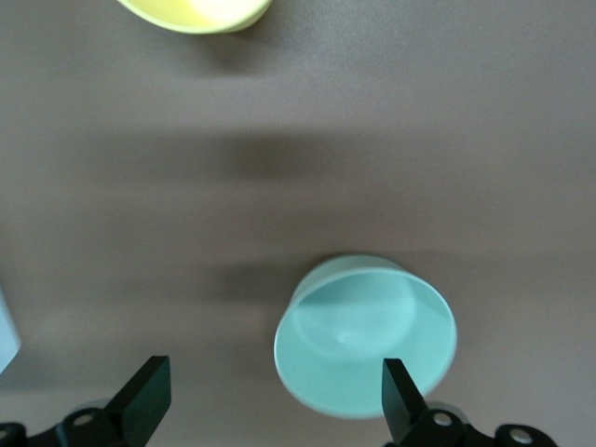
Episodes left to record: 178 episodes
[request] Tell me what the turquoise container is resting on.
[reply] It is on a plain grey surface.
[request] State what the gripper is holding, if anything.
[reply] The gripper doesn't appear to be holding anything, as its fingers are open.
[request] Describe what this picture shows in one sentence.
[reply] A wrist or gripper camera looks down at a plain grey surface with a light turquoise cup-like container near two black gripper fingers, part of a yellow-green round container at the top, and a pale object at the left edge.
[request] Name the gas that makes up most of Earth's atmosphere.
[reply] Nitrogen makes up most of Earth's atmosphere.
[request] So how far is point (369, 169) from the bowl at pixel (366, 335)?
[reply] 0.135 m
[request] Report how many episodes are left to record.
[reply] There are 178 episodes left to record.
